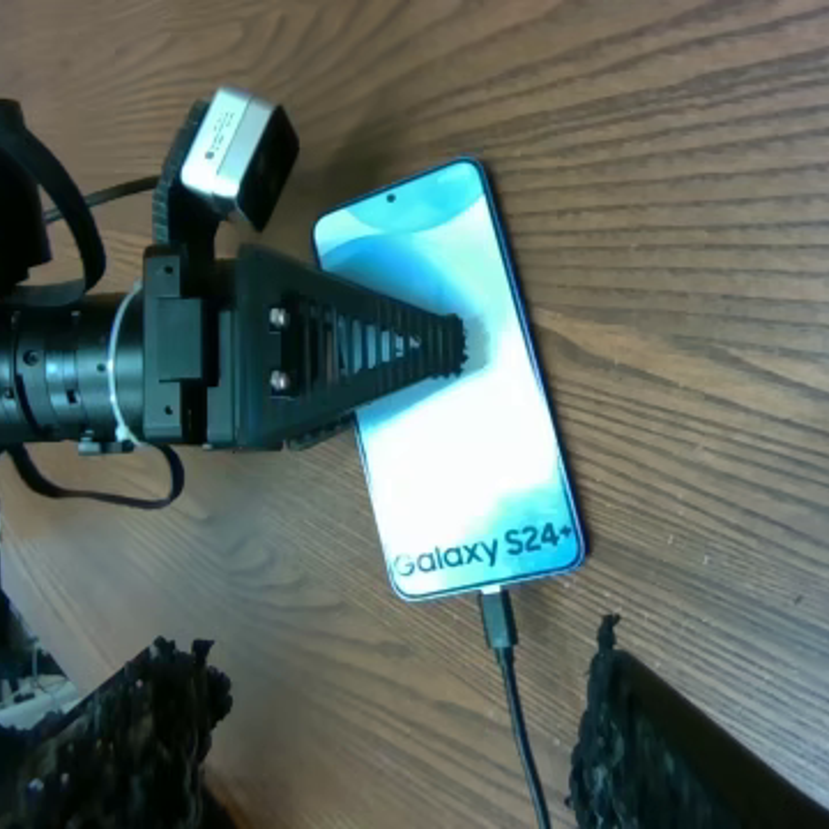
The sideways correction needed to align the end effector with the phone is 20 millimeters right.
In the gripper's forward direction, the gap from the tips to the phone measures 188 millimeters.
